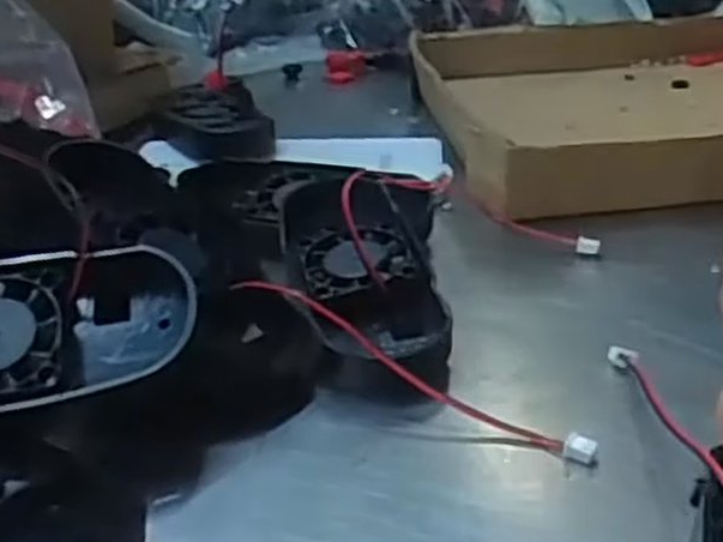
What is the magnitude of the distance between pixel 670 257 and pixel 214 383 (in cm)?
19.7

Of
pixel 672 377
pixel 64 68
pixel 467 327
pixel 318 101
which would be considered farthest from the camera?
pixel 318 101

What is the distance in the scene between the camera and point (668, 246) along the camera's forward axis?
1.312 ft

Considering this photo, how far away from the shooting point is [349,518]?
10.69 inches

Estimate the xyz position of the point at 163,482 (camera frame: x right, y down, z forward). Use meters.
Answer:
(-0.057, 0.061, 0.270)

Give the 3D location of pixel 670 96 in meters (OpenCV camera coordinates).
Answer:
(0.184, -0.104, 0.572)

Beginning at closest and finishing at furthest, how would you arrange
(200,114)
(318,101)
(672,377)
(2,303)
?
(2,303), (672,377), (200,114), (318,101)

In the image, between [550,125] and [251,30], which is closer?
[550,125]

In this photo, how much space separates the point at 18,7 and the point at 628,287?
268 millimetres

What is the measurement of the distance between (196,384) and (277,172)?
15.6 cm

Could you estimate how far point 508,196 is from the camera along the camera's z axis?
417 mm

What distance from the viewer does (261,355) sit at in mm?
322

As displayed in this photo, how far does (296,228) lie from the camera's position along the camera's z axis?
372 mm

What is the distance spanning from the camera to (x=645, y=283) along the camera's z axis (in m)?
0.371

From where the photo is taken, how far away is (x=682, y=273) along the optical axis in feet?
1.238

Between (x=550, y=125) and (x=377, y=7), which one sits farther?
(x=377, y=7)

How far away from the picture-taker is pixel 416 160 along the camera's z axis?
499 mm

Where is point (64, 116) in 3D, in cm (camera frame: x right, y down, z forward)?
(-12.6, -6.5, 39.4)

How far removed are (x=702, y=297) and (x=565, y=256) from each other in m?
0.056

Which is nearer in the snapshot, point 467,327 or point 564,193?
point 467,327

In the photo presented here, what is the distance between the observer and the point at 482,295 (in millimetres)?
363

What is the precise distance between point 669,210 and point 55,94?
0.897 ft

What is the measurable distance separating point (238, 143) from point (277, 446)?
235 mm
